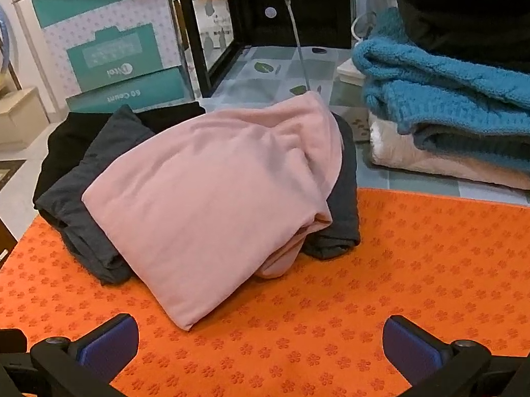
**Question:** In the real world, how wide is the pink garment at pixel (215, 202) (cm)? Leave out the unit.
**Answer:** 26.0

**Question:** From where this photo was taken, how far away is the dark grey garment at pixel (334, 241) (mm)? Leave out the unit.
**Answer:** 373

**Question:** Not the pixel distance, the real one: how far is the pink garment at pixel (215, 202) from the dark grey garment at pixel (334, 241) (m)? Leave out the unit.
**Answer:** 0.125

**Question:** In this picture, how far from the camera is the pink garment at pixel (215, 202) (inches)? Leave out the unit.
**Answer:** 13.3

